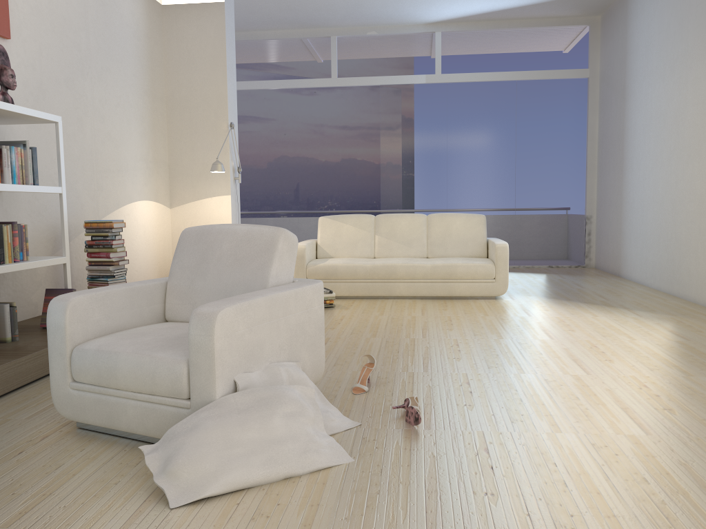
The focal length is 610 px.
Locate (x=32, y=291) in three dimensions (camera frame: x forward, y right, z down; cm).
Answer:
(446, -234, 20)

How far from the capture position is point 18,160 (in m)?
3.71

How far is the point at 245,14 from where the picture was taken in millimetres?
8373

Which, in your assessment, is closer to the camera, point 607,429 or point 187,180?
point 607,429

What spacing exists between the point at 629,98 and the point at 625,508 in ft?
22.1

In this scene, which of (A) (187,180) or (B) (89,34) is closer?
(B) (89,34)

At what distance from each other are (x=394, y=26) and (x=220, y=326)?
25.4 feet

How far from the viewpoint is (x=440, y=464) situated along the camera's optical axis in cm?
222

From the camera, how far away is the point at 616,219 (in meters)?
7.99

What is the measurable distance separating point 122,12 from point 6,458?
479 cm

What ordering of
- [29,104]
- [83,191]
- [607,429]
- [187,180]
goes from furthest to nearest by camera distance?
[187,180] > [83,191] > [29,104] > [607,429]

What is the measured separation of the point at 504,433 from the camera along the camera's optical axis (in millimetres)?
2509

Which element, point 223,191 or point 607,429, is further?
point 223,191

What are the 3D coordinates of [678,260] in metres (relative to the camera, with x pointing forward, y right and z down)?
(6.07, 3.23, -0.04)

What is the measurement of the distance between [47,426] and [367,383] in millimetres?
1527

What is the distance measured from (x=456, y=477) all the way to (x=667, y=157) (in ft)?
17.8

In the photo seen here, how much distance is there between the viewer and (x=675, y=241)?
6137 millimetres

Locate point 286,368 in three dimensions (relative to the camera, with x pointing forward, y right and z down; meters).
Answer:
(2.58, -0.28, 0.44)

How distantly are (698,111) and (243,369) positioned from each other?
517 cm

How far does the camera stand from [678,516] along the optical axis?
71.9 inches

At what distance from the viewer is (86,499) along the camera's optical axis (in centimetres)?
198

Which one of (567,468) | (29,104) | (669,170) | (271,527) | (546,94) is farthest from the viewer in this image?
(546,94)

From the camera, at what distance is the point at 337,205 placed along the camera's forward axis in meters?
15.1
